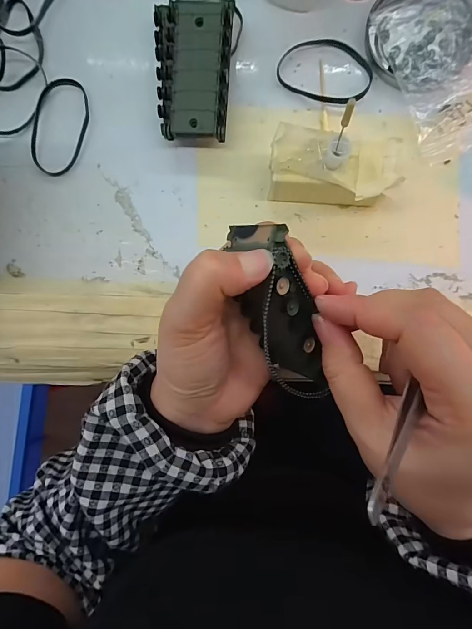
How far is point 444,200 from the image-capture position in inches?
10.18

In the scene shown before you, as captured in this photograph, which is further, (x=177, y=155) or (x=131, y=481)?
(x=177, y=155)

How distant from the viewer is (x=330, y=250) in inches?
10.06

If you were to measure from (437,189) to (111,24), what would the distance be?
277 millimetres

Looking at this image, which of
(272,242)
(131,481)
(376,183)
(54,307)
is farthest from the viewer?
(54,307)

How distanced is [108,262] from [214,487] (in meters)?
0.175

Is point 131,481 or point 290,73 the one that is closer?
point 131,481

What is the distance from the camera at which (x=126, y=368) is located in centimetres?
18.8

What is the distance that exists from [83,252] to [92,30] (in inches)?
6.74

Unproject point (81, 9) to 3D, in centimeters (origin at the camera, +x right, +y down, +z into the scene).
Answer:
(-11.8, -23.3, 27.7)

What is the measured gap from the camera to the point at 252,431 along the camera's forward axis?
0.220m

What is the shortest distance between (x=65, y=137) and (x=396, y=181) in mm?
240

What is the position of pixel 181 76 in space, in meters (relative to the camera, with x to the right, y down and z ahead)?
(-0.037, -0.163, 0.244)

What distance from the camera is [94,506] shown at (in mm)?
192

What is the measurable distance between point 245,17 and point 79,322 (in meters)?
0.262

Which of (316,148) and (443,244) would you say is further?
(443,244)

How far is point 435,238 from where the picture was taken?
0.256m

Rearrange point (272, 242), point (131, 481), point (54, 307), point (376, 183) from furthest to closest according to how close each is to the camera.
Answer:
point (54, 307) > point (376, 183) > point (131, 481) > point (272, 242)

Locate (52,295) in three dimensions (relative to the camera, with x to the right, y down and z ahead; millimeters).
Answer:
(-135, -14, 258)

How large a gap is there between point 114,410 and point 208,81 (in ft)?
0.732

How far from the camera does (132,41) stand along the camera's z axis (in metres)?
0.272

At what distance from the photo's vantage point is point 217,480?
18.6 cm

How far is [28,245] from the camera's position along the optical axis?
0.870 ft
